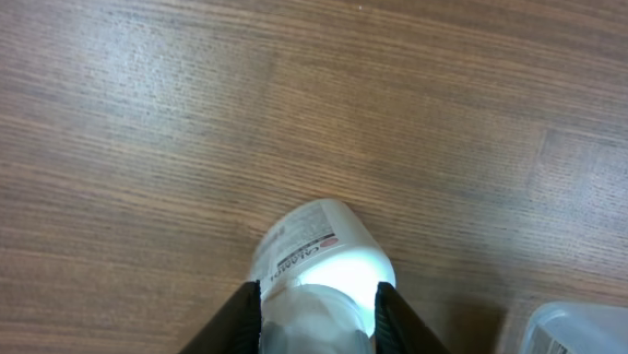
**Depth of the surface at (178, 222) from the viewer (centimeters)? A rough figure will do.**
The camera is 20 cm from the surface at (178, 222).

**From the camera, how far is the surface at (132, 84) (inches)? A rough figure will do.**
7 in or so.

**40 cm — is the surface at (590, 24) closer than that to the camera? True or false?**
True

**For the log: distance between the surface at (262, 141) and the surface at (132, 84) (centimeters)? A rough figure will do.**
Roughly 7 cm.

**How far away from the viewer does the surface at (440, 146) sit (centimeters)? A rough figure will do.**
Depth: 20 cm.

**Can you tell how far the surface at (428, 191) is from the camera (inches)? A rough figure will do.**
Estimated at 8 in.

